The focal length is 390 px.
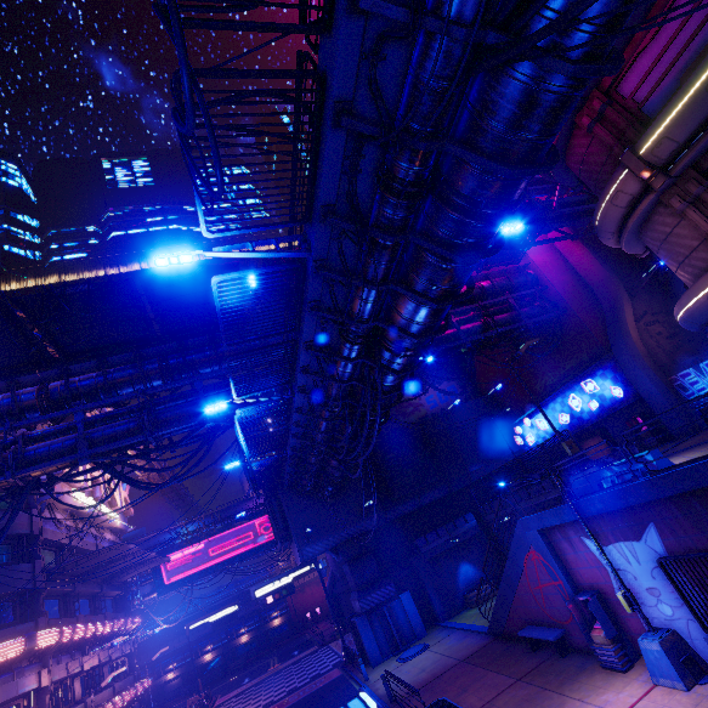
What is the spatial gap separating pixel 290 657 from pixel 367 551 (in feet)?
83.1

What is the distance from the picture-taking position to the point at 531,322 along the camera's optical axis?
82.8 ft

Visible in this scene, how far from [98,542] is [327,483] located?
22.4 meters

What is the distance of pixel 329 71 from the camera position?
6.01 meters

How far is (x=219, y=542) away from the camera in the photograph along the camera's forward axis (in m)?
42.7

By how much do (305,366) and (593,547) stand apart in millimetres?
11170

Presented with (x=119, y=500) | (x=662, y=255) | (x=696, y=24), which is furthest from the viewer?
(x=119, y=500)

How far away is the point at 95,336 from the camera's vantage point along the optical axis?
18.0 meters

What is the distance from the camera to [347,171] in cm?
750

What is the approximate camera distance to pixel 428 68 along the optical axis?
5.66 meters

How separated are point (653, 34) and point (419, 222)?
1209 centimetres

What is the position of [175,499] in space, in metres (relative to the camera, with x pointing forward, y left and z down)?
(58.23, 26.58, 21.75)

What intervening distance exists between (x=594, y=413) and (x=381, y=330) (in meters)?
21.2

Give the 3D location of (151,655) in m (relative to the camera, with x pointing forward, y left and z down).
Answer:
(54.48, 28.39, 42.25)

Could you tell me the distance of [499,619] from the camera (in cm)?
1832

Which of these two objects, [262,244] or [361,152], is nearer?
[361,152]

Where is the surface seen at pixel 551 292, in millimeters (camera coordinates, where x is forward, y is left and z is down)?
(27123, -13945, -4358)

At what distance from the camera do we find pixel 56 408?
17.7m

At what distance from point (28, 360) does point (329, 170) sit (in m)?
17.6

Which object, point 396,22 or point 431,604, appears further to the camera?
point 431,604

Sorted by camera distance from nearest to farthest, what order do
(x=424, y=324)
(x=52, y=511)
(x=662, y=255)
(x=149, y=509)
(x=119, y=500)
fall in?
1. (x=424, y=324)
2. (x=662, y=255)
3. (x=52, y=511)
4. (x=119, y=500)
5. (x=149, y=509)

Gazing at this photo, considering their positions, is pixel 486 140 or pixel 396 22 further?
pixel 486 140

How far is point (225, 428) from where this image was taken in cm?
1993
